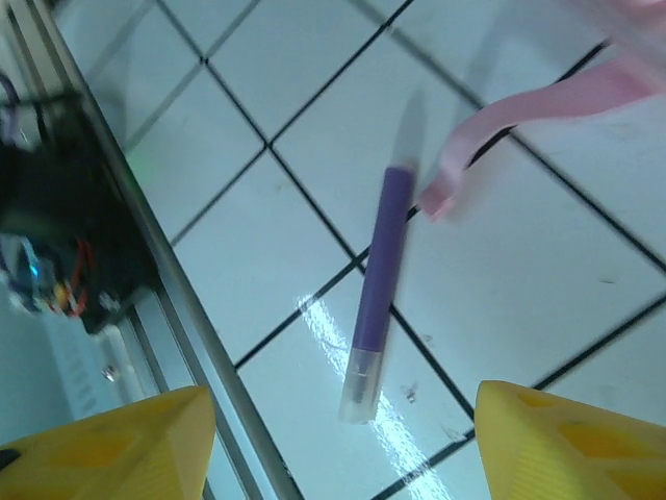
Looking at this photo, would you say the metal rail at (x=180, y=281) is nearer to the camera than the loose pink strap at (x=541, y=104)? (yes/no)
No.

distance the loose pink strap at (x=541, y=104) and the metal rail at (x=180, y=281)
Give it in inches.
9

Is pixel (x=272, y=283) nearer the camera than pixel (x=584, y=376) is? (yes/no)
No.

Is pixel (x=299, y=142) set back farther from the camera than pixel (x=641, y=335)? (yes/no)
Yes.

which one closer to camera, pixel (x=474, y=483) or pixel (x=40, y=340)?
pixel (x=474, y=483)

